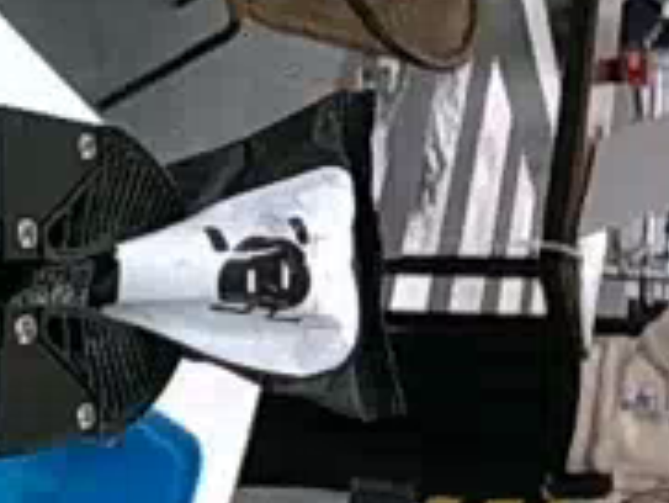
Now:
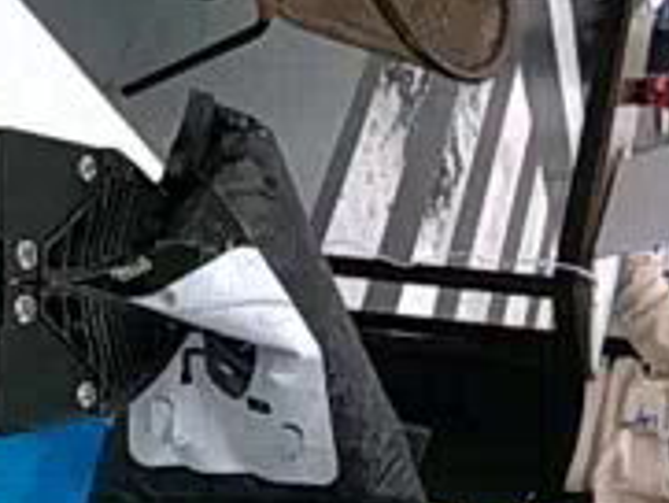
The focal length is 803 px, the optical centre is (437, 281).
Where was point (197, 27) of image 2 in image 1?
[170, 37]
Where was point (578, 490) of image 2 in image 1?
[581, 471]
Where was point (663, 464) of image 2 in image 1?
[667, 442]
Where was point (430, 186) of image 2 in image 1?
[415, 182]
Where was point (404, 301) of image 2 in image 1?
[398, 295]
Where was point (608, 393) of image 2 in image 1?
[605, 374]
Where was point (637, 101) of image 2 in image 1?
[612, 80]
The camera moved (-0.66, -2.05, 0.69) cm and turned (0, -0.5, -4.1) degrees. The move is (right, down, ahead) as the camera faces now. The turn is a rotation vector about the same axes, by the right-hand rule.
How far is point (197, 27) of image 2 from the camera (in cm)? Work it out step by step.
Match in image 1: (170, 37)
Lens distortion: small
With the camera's turn undone = (170, 37) rotated by (0, 0.5, 4.1) degrees = (196, 20)
Disparity in y = 20 - 27 = -7 px, too small to triangulate
Estimated depth ≈ 182.0 cm
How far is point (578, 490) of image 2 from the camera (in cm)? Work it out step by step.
Match in image 1: (581, 471)
Lens distortion: small
With the camera's turn undone = (581, 471) rotated by (0, 0.5, 4.1) degrees = (574, 481)
Disparity in y = 481 - 490 = -9 px, too small to triangulate
Estimated depth ≈ 163.1 cm
